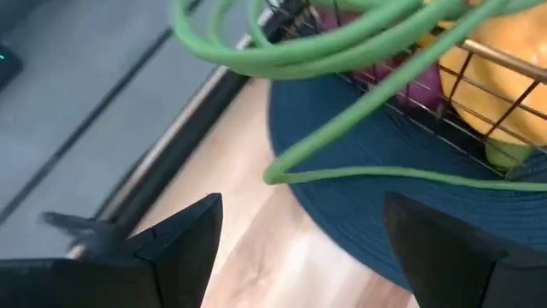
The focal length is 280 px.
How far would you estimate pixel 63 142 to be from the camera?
1555 millimetres

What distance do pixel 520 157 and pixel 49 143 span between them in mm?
2026

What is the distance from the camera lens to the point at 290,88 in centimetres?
28.6

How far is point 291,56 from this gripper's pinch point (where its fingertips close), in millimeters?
61

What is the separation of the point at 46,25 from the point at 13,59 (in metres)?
0.399

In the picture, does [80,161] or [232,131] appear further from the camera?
[80,161]

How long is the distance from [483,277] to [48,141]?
205.1cm

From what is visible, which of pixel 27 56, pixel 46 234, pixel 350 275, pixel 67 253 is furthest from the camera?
pixel 27 56

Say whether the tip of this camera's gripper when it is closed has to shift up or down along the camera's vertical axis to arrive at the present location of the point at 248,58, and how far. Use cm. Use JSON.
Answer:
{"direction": "up", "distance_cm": 5.9}

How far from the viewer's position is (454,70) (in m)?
0.174

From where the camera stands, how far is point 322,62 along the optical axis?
0.117 m

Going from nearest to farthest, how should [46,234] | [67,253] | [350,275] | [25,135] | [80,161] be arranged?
[350,275] < [67,253] < [46,234] < [80,161] < [25,135]

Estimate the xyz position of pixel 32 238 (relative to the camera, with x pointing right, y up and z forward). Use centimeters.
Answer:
(-118.5, -39.6, 133.1)

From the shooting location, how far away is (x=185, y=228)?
7.4cm

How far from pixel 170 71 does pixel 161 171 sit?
4.897ft

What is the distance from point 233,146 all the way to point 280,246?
10.7cm

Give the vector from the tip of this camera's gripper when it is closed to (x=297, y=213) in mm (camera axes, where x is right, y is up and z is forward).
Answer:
(8, -29, 125)

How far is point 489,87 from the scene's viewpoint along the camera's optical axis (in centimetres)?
15.9

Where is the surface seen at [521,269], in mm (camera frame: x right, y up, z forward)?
(47, -21, 52)

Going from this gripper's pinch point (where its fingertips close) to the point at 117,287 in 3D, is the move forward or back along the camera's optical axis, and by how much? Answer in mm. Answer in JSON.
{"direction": "back", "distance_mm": 62}

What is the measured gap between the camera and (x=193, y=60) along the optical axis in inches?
61.93

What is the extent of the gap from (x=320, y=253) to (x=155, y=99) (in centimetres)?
153.0

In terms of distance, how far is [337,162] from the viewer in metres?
0.242

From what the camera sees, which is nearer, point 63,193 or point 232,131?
point 232,131

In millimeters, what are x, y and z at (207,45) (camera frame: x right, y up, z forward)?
(-29, 47, 116)

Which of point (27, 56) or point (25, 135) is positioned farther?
point (27, 56)

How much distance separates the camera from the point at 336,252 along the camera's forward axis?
0.215 metres
